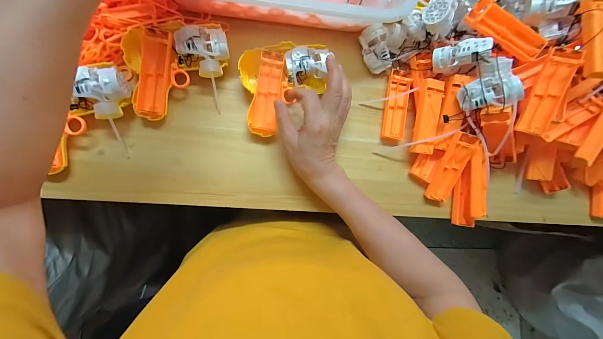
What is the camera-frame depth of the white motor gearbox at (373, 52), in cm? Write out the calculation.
Edge pixels: (371, 24), (381, 73)
Actual span parallel to the image plane ≈ 7.7 cm
Span in the image = √((381 - 371)² + (73 - 24)²) = 50 px
Focal length ≈ 250 px
Distance from the camera = focal length × actual span / span in the image = 250 × 7.7 / 50 = 38.5 cm
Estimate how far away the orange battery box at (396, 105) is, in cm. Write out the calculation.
Edge pixels: (402, 70), (390, 140)
Actual span parallel to the image plane ≈ 11.2 cm
Span in the image = √((402 - 390)² + (140 - 70)²) = 71 px
Distance from the camera = focal length × actual span / span in the image = 250 × 11.2 / 71 = 39.4 cm
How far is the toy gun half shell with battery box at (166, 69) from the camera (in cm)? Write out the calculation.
Edge pixels: (122, 56), (230, 56)
Actual span parallel to the image plane ≈ 14.5 cm
Span in the image = 230 - 122 = 108 px
Distance from the camera = focal length × actual span / span in the image = 250 × 14.5 / 108 = 33.6 cm
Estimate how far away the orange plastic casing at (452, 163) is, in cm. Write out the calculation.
Edge pixels: (470, 134), (432, 199)
Actual span parallel to the image plane ≈ 11.5 cm
Span in the image = √((470 - 432)² + (199 - 134)²) = 75 px
Distance from the camera = focal length × actual span / span in the image = 250 × 11.5 / 75 = 38.3 cm
